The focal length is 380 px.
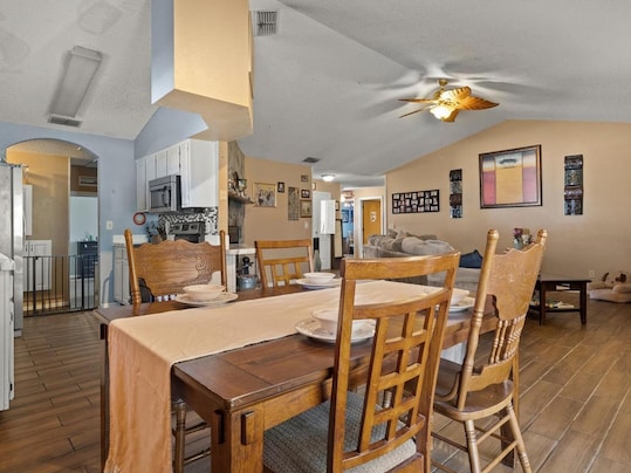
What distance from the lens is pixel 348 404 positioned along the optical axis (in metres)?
1.25

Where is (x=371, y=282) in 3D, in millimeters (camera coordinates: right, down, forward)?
(310, 257, 2107)

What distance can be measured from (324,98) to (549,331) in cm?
371

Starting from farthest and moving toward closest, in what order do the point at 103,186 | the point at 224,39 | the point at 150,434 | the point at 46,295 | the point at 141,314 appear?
1. the point at 46,295
2. the point at 103,186
3. the point at 224,39
4. the point at 141,314
5. the point at 150,434

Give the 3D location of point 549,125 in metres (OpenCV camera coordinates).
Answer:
(3.97, -1.88, 6.53)

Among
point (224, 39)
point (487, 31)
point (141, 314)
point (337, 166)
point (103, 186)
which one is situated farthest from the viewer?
point (337, 166)

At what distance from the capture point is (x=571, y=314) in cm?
452

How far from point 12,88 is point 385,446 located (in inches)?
190

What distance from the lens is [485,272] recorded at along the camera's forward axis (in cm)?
113

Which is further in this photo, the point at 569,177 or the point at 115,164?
the point at 569,177

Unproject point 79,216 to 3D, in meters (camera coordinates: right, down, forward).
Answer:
(-4.28, -0.37, 6.79)

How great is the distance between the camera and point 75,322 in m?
4.22

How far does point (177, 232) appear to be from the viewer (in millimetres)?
4671

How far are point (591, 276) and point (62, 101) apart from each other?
25.2 feet

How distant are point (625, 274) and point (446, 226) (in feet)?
10.0

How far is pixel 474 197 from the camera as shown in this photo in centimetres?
755

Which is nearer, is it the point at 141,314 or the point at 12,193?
the point at 141,314

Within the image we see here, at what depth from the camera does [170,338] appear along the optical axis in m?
1.08

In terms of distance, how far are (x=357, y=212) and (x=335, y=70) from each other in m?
7.14

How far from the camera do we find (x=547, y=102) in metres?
5.25

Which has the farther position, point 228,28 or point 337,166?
point 337,166

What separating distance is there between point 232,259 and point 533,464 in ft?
9.89

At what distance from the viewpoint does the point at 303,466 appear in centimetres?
95
